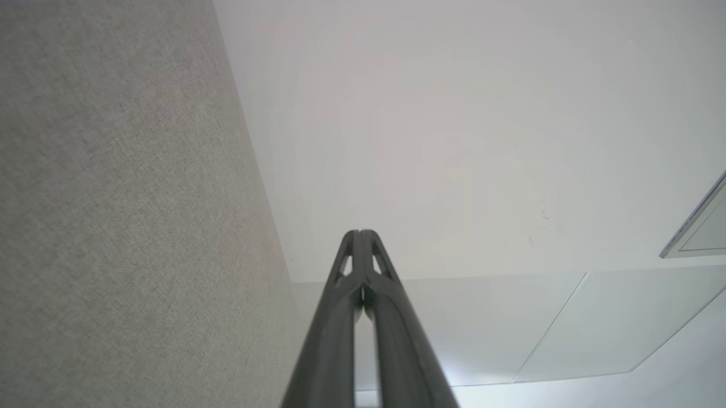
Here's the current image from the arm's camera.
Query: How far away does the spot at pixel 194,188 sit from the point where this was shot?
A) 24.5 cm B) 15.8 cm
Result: A
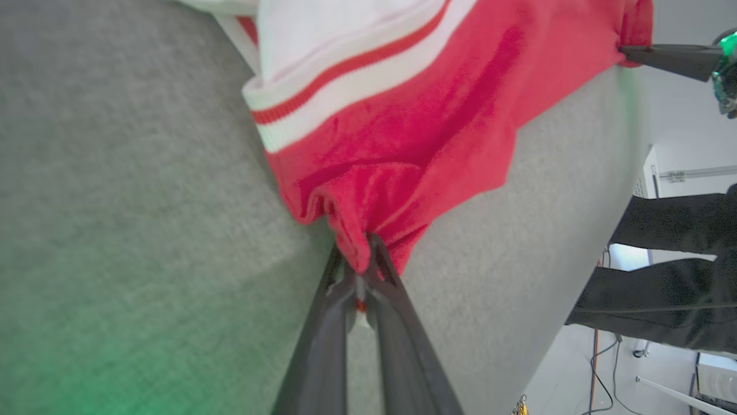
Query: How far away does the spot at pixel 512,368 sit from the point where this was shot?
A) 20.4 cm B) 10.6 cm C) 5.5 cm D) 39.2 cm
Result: A
